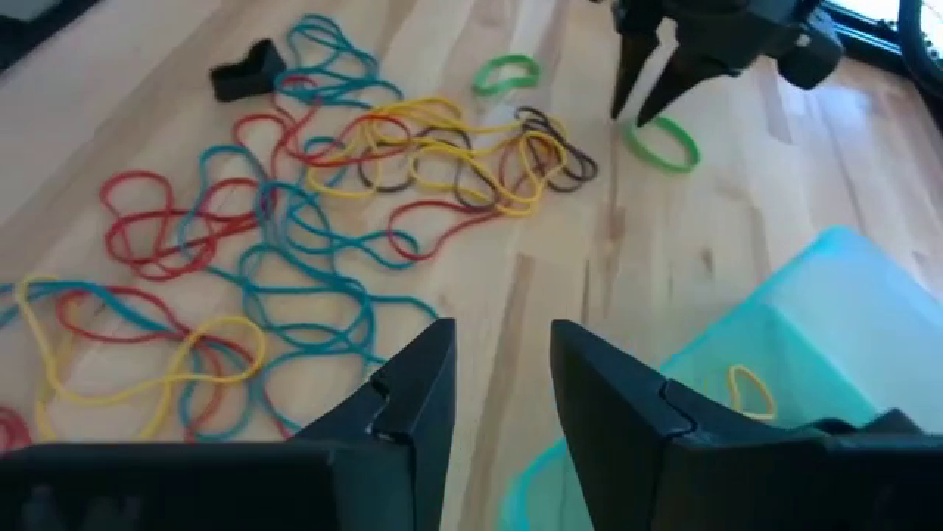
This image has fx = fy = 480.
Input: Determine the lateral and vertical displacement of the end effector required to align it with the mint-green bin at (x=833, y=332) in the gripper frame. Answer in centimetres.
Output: Right 22.5 centimetres, down 9.5 centimetres
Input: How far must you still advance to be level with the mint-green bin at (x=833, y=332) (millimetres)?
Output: 177 millimetres
